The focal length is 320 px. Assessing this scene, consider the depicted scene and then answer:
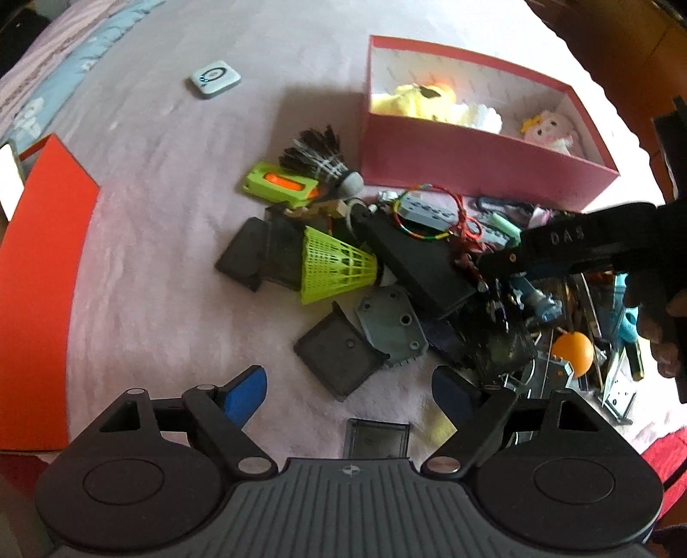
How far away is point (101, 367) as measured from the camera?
0.245 meters

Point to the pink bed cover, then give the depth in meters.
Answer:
(172, 258), 0.284 meters

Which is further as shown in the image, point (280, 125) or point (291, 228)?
point (280, 125)

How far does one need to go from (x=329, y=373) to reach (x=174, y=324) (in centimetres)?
15.0

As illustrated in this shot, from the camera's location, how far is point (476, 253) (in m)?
0.244

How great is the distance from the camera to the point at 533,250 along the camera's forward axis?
164 millimetres

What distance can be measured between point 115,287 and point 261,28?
0.538 m

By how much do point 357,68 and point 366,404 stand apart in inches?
17.70

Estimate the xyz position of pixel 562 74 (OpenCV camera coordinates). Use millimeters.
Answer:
(462, -482, 462)

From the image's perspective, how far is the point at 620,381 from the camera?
257 millimetres

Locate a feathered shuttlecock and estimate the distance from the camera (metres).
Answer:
(320, 159), 0.284 metres

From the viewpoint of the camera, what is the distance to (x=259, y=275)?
0.915 feet

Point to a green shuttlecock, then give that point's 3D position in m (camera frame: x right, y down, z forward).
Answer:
(335, 266), at (-0.012, -0.020, 0.237)

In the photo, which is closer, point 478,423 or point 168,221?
point 478,423

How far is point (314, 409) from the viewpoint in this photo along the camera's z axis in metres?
0.249

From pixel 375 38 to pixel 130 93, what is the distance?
1.440 ft

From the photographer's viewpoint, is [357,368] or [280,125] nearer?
[357,368]

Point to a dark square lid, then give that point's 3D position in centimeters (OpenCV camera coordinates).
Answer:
(339,359), at (-0.9, 5.2, 25.4)

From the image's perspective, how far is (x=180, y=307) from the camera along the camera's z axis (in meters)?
0.270

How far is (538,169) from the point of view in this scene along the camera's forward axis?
0.851 ft

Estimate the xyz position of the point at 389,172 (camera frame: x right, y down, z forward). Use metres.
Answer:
(0.037, -0.119, 0.296)
